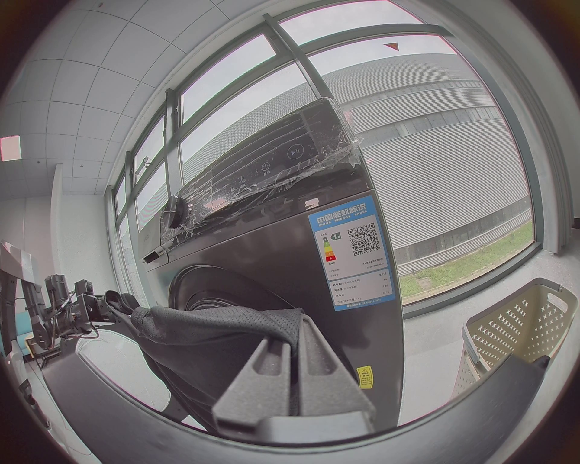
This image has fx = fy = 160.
**Camera-to-pixel x=186, y=269 range (centimeters)?**
Approximately 25.8 cm.

**Please report the distance between the lens and pixel x=210, y=175. I need it in centimeters.**
Approximately 21.1 cm.

**Need to know the nearer one: pixel x=262, y=239 or pixel x=147, y=192.**
Pixel x=262, y=239.

**Tell me if pixel x=244, y=171 is nearer to the camera than 25 cm. Write 1 for yes and 0 for no.**
1

**Which is farther away in this picture, pixel x=155, y=153 or pixel x=220, y=290?**
Pixel x=155, y=153.

**What's the straight distance from pixel x=244, y=171 over to pixel x=210, y=175 (centimeters)?**
Approximately 7.1 cm.

